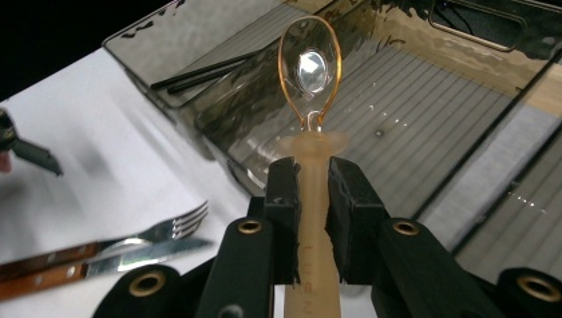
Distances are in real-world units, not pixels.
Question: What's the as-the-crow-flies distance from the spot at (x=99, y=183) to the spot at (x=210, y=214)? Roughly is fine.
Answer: 131 mm

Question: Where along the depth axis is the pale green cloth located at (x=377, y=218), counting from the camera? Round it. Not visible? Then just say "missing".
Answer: missing

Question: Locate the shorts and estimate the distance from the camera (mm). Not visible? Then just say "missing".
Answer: missing

